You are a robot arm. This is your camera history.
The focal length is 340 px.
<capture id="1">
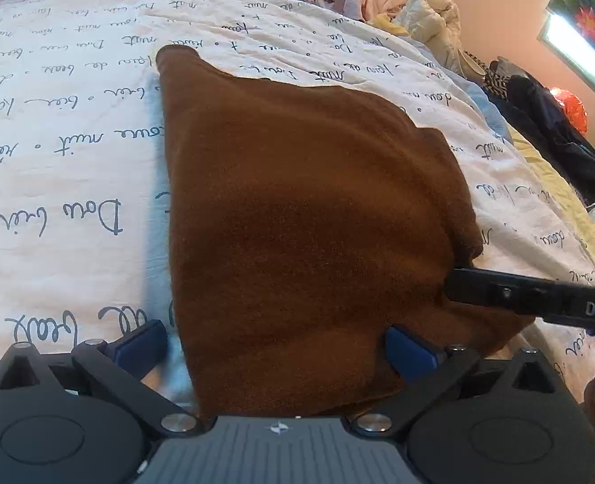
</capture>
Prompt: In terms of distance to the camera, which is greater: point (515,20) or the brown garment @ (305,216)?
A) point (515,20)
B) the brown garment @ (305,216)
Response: A

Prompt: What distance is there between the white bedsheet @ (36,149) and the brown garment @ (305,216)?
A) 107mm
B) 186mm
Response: B

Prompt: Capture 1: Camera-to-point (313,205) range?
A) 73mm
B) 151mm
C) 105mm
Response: B

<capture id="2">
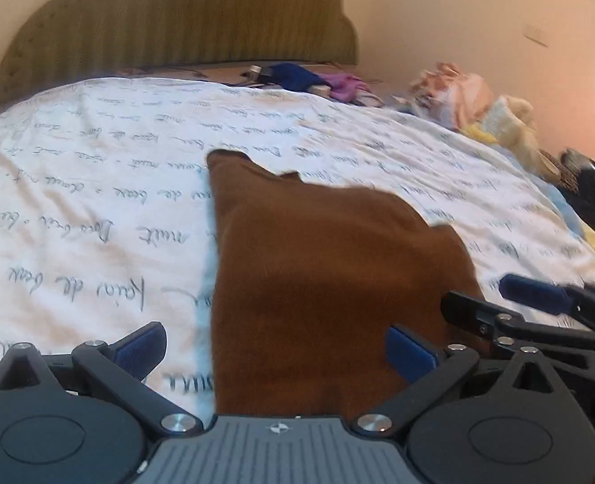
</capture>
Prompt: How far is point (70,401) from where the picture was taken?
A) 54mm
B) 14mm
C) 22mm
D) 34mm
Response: A

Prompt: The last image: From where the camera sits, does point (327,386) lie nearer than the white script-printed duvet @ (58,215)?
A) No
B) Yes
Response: B

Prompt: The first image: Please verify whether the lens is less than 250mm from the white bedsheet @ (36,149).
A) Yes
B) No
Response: A

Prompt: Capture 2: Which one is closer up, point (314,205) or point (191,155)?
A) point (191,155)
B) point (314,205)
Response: B

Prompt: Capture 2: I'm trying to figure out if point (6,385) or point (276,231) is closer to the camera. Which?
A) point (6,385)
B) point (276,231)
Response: A

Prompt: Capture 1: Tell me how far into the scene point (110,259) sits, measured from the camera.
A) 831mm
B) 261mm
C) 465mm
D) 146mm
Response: D

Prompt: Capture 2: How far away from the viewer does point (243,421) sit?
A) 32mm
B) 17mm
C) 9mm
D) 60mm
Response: D

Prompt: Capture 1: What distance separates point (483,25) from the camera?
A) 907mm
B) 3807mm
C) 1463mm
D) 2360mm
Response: C

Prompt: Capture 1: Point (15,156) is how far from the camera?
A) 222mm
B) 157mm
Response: B

